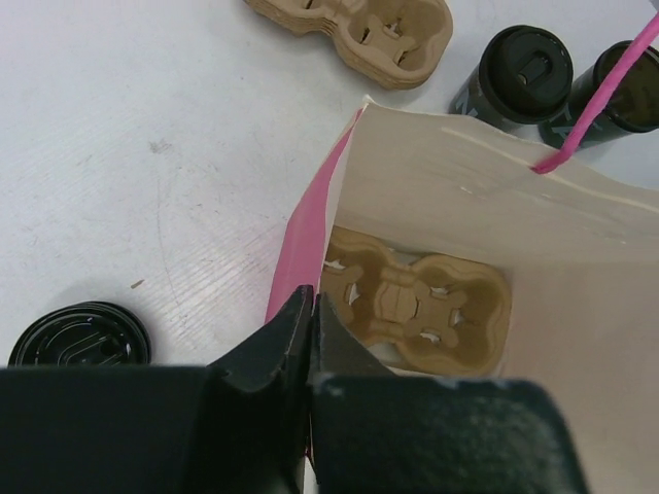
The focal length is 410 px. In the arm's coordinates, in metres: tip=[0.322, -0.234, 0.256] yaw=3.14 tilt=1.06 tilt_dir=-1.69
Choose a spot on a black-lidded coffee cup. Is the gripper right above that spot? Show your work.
Black-lidded coffee cup: at (630, 112)
Where the gripper would land: (272, 310)
Error right in the picture: about 0.324 m
Error up in the picture: about 0.189 m
Picture right, in the arm's axes = (cos(yaw), sin(yaw)) = (cos(3.14), sin(3.14)) = (-1.000, 0.002)
Picture up, in the arm's axes = (-sin(yaw), cos(yaw)) = (-0.002, -1.000)
Move = error right * picture right + error up * picture up = 0.324 * (-1.000, 0.002) + 0.189 * (-0.002, -1.000) = (-0.324, -0.188) m
Target = tip + move = (0.322, -0.234) + (-0.324, -0.188) = (-0.002, -0.422) m
Length of the move = sqrt((-0.324)^2 + (-0.188)^2) = 0.375 m
Lined up (within 0.02 m)? 0.375 >= 0.02, so no
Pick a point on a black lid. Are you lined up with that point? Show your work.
Black lid: at (90, 333)
Where the gripper would land: (272, 310)
Error right in the picture: about -0.143 m
Error up in the picture: about -0.021 m
Picture right, in the arm's axes = (cos(yaw), sin(yaw)) = (cos(3.14), sin(3.14)) = (-1.000, 0.002)
Picture up, in the arm's axes = (-sin(yaw), cos(yaw)) = (-0.002, -1.000)
Move = error right * picture right + error up * picture up = -0.143 * (-1.000, 0.002) + (-0.021) * (-0.002, -1.000) = (0.143, 0.021) m
Target = tip + move = (0.322, -0.234) + (0.143, 0.021) = (0.465, -0.213) m
Length of the move = sqrt(0.143^2 + 0.021^2) = 0.145 m
Lined up (within 0.02 m)? 0.145 >= 0.02, so no
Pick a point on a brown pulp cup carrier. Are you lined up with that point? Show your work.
Brown pulp cup carrier: at (392, 40)
Where the gripper would land: (272, 310)
Error right in the picture: about 0.114 m
Error up in the picture: about 0.281 m
Picture right, in the arm's axes = (cos(yaw), sin(yaw)) = (cos(3.14), sin(3.14)) = (-1.000, 0.002)
Picture up, in the arm's axes = (-sin(yaw), cos(yaw)) = (-0.002, -1.000)
Move = error right * picture right + error up * picture up = 0.114 * (-1.000, 0.002) + 0.281 * (-0.002, -1.000) = (-0.115, -0.281) m
Target = tip + move = (0.322, -0.234) + (-0.115, -0.281) = (0.207, -0.515) m
Length of the move = sqrt((-0.115)^2 + (-0.281)^2) = 0.304 m
Lined up (within 0.02 m)? 0.304 >= 0.02, so no
